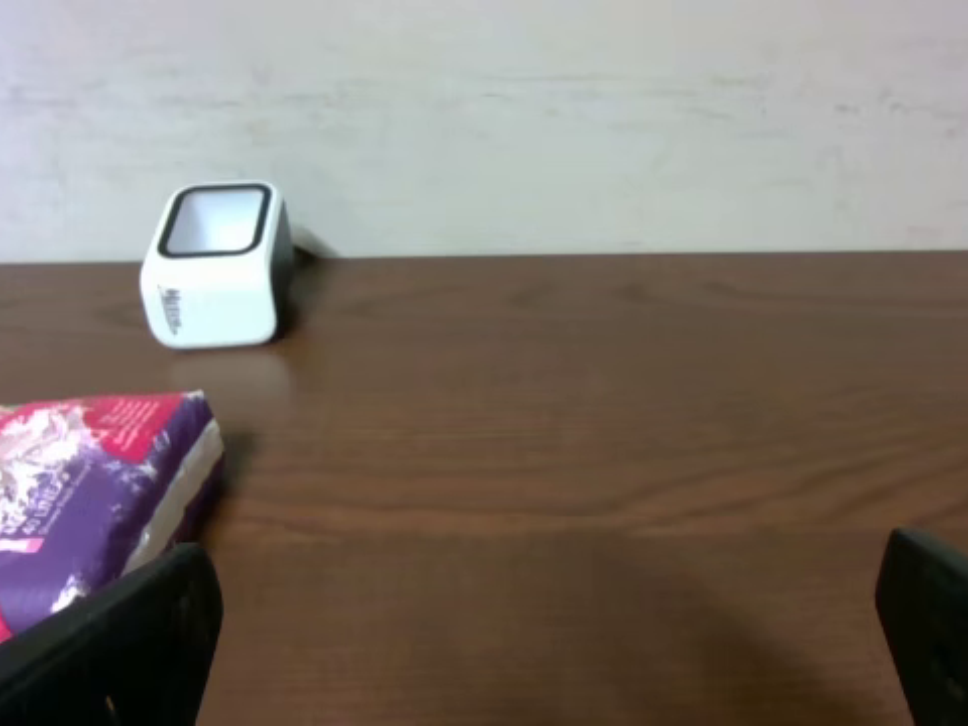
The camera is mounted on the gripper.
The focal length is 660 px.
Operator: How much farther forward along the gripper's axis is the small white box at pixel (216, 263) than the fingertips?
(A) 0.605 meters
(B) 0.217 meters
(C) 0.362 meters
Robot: (C)
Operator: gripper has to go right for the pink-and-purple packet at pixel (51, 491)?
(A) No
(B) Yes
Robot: (A)
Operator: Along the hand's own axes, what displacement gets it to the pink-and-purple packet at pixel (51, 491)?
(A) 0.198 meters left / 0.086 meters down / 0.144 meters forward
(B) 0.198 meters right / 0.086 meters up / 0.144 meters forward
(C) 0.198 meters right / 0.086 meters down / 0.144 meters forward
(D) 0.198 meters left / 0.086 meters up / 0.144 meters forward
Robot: (A)
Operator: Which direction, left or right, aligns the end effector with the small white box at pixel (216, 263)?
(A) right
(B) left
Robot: (B)
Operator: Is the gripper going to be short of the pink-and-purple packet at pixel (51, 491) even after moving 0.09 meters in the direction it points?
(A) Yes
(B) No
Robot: (A)
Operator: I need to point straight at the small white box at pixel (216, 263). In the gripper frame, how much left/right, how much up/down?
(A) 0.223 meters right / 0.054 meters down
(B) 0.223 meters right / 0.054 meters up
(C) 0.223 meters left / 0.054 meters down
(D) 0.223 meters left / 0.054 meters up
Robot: (C)
